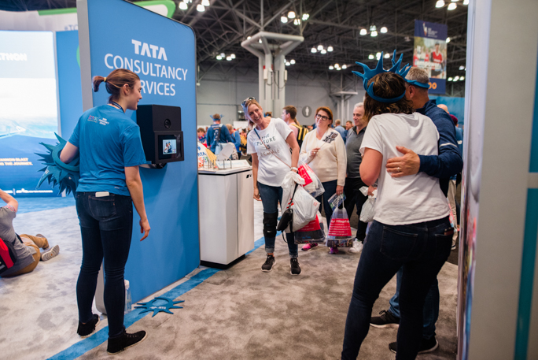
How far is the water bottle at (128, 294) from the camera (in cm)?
231.2
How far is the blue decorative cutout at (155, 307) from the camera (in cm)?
239.3
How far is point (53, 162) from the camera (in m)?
1.981
